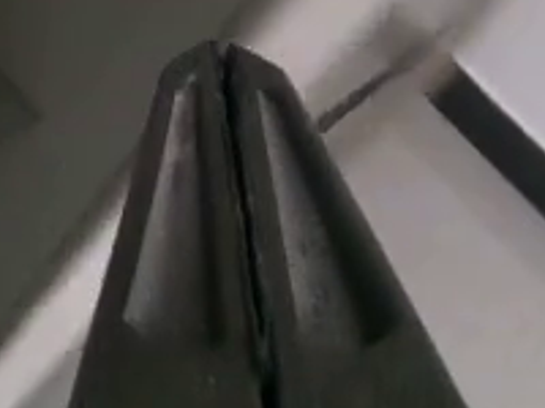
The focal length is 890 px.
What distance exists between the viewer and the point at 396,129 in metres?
1.265

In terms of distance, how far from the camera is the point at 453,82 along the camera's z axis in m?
1.275

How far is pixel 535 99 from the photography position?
1.236 metres

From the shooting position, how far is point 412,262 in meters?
1.157

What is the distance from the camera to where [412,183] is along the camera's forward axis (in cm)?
123.2
